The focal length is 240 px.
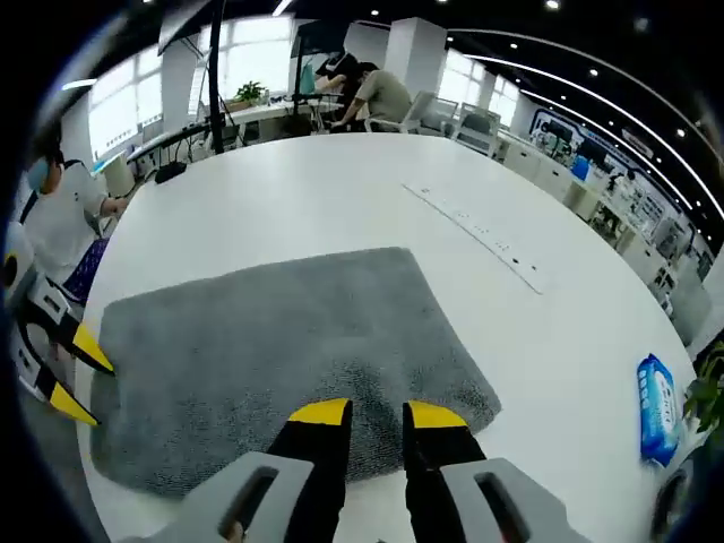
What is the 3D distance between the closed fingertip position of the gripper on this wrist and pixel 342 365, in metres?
0.040

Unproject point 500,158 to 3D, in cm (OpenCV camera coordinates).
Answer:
(135.8, -138.8, 200.2)

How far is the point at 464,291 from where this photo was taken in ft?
0.772

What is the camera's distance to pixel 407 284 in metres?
0.220

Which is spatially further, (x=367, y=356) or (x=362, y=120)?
(x=362, y=120)

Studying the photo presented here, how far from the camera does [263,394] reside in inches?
5.15

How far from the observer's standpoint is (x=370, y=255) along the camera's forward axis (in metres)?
0.244

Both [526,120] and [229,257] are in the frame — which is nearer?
[229,257]

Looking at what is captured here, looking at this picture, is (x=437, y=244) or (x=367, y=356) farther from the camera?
(x=437, y=244)

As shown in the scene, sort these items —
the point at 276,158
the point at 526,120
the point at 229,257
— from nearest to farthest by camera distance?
the point at 229,257, the point at 276,158, the point at 526,120

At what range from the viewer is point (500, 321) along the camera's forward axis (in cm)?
21.3

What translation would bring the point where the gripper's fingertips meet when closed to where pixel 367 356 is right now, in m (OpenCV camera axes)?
(-0.015, -0.009, 0.032)

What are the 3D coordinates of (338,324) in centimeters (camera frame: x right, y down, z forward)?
(-2.5, 2.6, 17.8)

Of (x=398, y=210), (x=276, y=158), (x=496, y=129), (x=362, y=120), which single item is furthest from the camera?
(x=496, y=129)

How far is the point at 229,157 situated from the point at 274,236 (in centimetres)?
43.3

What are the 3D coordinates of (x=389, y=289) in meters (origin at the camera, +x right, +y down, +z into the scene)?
(0.015, 0.000, 0.213)

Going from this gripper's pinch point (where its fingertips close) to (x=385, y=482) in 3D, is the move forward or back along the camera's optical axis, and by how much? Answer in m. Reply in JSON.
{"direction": "back", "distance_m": 0.019}

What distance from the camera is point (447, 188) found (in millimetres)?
428

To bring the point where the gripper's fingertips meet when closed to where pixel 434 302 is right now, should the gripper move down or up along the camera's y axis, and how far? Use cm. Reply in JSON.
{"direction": "up", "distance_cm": 4.4}

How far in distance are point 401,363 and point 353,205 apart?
9.51 inches

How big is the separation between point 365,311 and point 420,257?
107mm

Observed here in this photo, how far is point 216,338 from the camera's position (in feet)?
0.497

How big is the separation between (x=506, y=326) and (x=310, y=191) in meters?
0.325

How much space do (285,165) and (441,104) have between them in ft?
8.067

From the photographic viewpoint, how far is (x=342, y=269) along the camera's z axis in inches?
8.76

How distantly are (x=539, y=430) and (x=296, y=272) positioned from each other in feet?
0.846

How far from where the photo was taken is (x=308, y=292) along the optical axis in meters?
0.197
